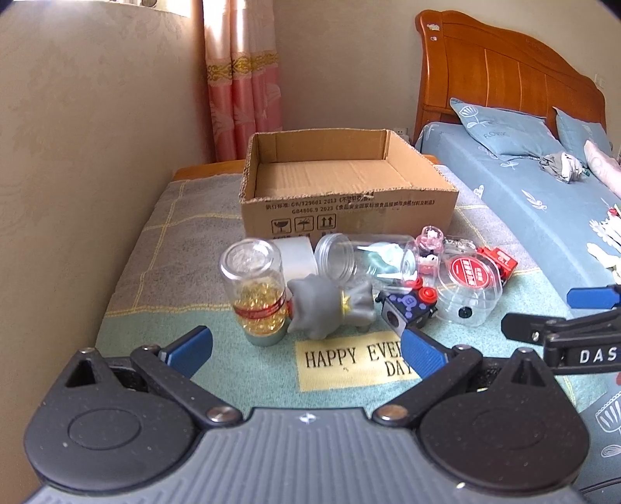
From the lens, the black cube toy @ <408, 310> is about twenty-four centimetres away.
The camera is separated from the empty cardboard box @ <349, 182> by forty-four centimetres.
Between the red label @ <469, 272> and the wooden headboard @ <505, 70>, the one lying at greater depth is the wooden headboard.
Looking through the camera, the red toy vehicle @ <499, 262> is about twenty-nine centimetres away.
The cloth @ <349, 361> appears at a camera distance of twenty-four centimetres.
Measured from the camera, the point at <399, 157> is forty-six centimetres away.
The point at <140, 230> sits forty centimetres from the camera.
